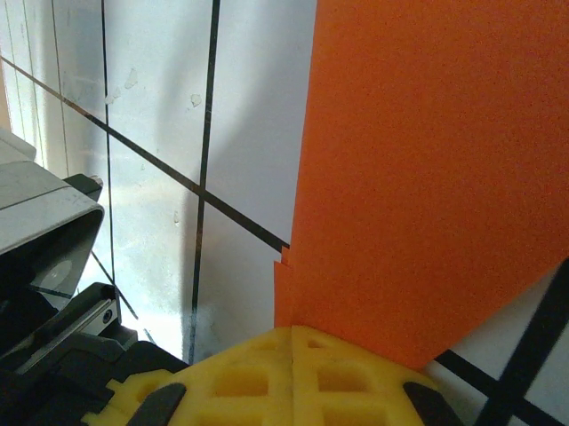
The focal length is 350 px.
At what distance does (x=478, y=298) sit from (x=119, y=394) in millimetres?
105

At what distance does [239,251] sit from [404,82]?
72 mm

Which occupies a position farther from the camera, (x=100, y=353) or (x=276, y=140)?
(x=100, y=353)

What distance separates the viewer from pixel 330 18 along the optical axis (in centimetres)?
6.4

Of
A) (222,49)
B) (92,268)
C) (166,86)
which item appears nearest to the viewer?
(222,49)

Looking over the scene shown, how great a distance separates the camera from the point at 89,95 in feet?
0.658

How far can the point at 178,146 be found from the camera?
130 mm

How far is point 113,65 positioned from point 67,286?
0.361ft

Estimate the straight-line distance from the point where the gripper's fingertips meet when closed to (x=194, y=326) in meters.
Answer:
0.066

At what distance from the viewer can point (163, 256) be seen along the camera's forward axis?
158mm

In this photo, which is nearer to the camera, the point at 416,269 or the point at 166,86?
the point at 416,269

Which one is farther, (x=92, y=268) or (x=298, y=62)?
(x=92, y=268)

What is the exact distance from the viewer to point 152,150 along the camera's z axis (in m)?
0.148

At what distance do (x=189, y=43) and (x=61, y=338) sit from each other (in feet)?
0.373

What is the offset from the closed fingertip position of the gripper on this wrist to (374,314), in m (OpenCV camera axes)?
(0.016, -0.014, -0.022)

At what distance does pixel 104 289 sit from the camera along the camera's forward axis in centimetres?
15.3

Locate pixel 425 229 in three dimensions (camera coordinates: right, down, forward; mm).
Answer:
(24, 2, 60)

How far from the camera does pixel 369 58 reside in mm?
61

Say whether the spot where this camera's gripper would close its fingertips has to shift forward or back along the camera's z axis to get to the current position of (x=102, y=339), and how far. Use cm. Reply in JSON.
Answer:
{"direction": "forward", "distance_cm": 2.8}

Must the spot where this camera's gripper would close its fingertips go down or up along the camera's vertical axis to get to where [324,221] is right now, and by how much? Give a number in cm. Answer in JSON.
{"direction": "up", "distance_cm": 3.3}

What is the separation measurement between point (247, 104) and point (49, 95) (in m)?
0.263

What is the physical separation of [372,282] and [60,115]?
0.282m

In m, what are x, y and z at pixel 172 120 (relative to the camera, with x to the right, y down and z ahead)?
(-0.041, -0.036, 0.130)

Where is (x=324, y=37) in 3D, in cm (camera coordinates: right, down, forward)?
(0.8, -3.4, 6.6)

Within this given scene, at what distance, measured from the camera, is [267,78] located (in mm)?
89

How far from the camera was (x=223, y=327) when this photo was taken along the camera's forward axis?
0.127 meters

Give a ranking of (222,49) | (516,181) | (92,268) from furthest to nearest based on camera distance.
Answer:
(92,268), (222,49), (516,181)
